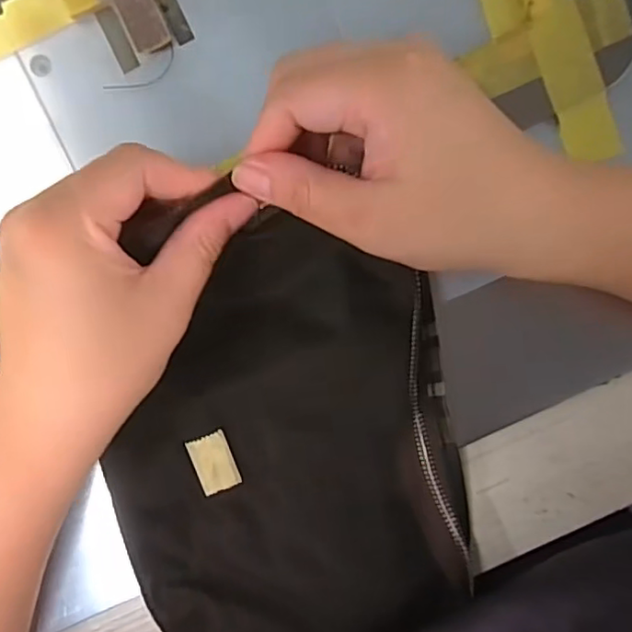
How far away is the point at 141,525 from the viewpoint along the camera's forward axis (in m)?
0.267

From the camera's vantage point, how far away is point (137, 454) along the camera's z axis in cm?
25.9

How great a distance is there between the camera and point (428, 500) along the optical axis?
281mm

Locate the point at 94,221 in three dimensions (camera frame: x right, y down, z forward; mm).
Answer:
(-71, -30, 191)

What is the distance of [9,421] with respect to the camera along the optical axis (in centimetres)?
20.3

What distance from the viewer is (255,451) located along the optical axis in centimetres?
27.3

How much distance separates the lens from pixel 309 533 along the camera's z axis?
279 mm

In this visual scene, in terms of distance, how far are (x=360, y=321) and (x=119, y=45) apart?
159 millimetres

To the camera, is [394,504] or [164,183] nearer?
[164,183]

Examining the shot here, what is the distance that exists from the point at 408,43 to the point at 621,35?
13.7cm

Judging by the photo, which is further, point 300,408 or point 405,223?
point 300,408

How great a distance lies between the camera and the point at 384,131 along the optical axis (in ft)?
0.653

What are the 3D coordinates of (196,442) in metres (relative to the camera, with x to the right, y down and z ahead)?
(-0.054, 0.058, 0.264)

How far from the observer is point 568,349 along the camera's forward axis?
0.300m

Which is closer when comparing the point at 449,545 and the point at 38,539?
the point at 38,539

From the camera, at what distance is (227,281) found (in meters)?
0.254

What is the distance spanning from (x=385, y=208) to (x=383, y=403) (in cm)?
10.3

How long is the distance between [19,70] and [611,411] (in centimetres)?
32.2

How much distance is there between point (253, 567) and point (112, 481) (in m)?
0.078

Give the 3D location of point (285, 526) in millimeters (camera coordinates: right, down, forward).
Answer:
(-15, 101, 278)

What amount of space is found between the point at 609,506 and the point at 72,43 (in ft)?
1.106
